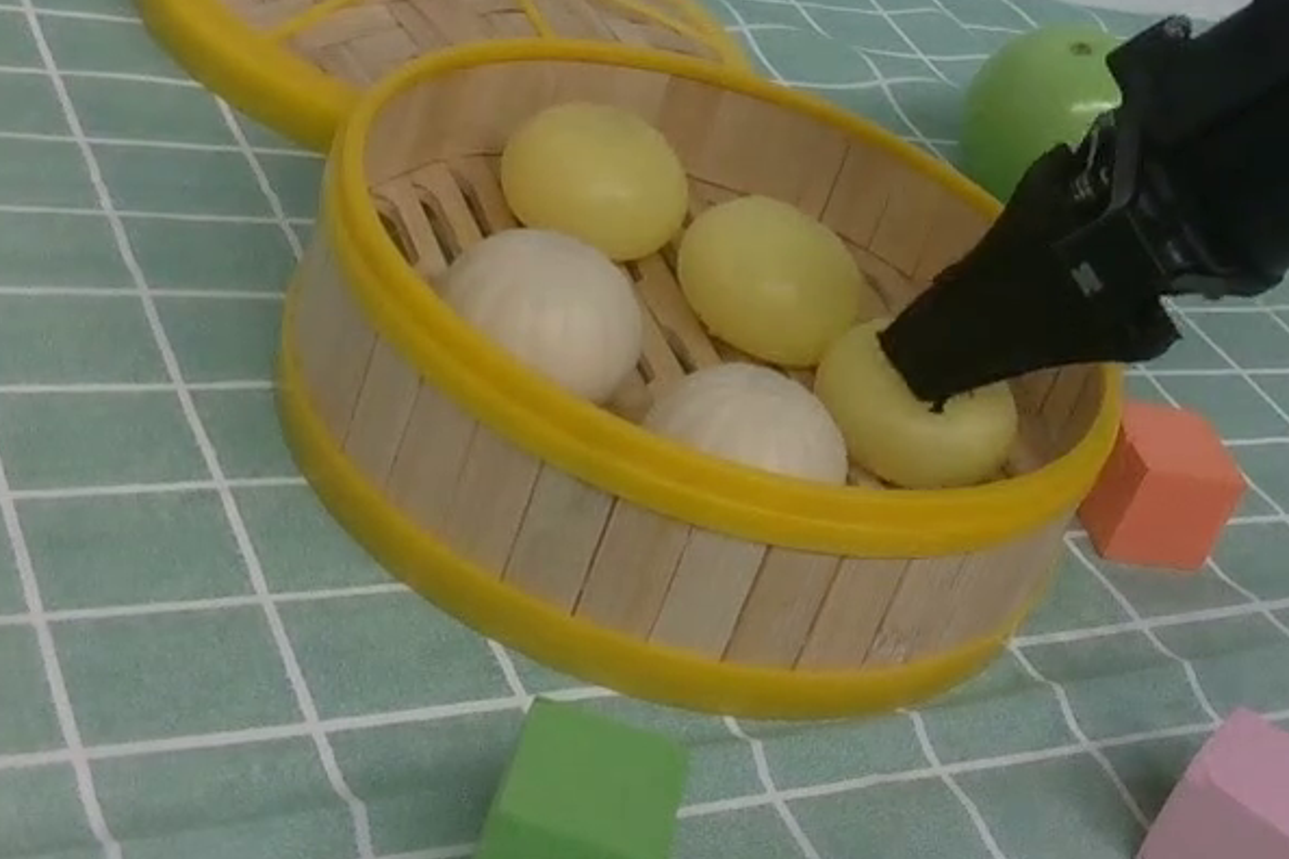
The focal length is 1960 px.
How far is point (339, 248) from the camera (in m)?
0.470
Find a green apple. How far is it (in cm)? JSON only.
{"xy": [1038, 94], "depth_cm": 72.2}
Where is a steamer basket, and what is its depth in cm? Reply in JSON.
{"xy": [721, 586], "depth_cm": 44.5}
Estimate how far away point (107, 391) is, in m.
0.482
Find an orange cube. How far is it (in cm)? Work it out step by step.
Location: (1155, 510)
Edge pixels: (1133, 563), (1198, 414)
Size in pixels = √((1198 − 1133)² + (563 − 414)²) = 163 px
True size ≈ 5.0 cm
Distance from the camera = focal length × true size ÷ size in pixels = 1960 × 5.0 ÷ 163 = 60.1 cm
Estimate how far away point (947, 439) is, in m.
0.510
